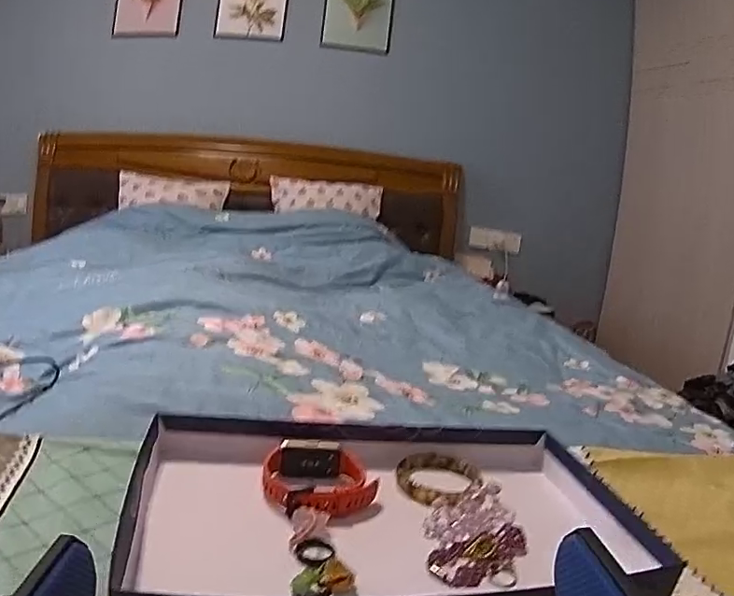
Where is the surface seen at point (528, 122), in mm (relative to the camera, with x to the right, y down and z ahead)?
(754, -830, 2540)

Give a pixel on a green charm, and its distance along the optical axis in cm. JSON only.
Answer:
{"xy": [322, 581], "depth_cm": 25.9}

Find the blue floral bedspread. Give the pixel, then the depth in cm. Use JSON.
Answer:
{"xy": [223, 333], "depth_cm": 82.2}

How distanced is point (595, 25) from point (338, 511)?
113.82 inches

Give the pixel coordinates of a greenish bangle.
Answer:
(436, 472)

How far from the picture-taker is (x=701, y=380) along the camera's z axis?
1.701 metres

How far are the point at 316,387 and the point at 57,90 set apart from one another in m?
2.199

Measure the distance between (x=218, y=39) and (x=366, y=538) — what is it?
238.9 centimetres

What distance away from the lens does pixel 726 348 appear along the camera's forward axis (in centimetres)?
188.9

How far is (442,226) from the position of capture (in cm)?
246.5

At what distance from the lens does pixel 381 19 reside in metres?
2.342

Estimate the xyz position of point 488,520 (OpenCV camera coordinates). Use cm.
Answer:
(7.9, 13.8, 33.7)

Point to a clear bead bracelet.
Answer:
[466,515]

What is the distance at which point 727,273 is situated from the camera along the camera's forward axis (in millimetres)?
1914

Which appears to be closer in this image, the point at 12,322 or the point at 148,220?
the point at 12,322

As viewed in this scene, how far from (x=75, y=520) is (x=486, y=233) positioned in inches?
97.30

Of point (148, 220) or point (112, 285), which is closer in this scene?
point (112, 285)

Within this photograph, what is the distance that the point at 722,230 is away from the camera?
6.417ft

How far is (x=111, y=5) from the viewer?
2124mm

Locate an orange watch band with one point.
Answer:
[322,482]

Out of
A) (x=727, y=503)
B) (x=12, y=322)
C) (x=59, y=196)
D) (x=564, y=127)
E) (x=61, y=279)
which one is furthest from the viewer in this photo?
(x=564, y=127)

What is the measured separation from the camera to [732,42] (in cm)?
184.2
